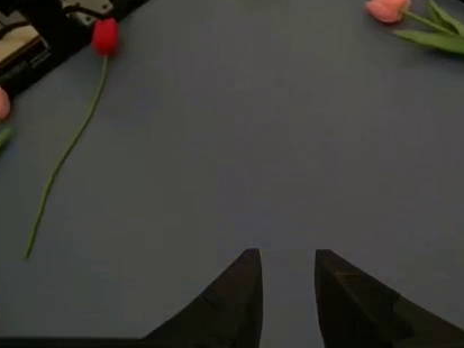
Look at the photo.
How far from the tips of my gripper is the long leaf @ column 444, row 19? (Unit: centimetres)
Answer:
36.5 cm
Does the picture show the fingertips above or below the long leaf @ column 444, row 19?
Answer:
below
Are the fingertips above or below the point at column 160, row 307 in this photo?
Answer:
above
